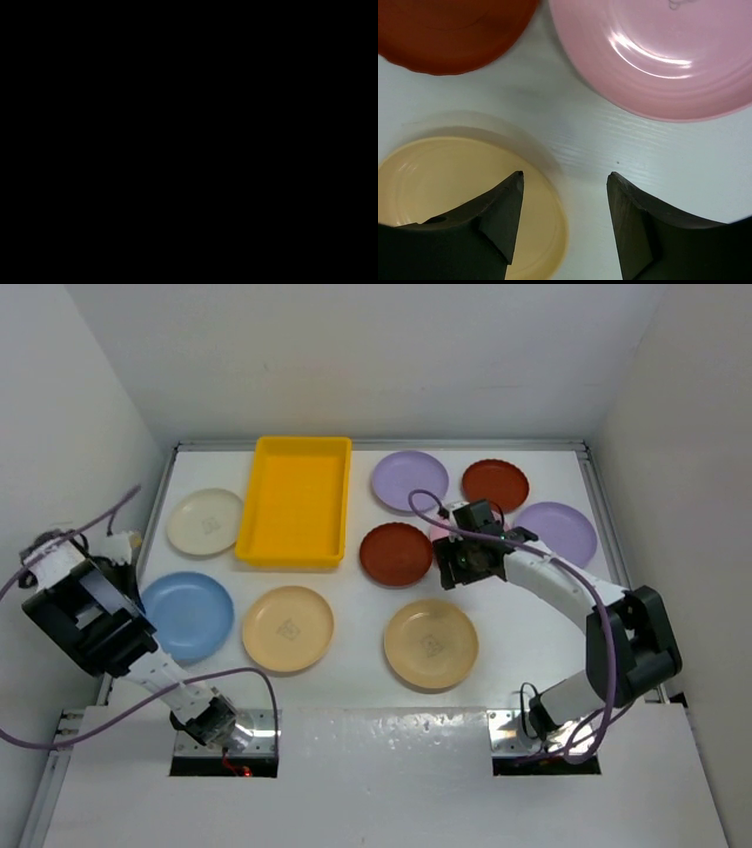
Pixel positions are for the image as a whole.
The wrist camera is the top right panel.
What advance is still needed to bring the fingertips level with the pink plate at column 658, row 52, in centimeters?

around 9.0 cm

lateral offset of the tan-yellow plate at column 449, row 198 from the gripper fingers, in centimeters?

left: 12.2 cm

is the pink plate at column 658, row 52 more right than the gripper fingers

yes

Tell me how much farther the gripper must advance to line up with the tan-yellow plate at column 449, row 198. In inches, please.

around 1.2 in

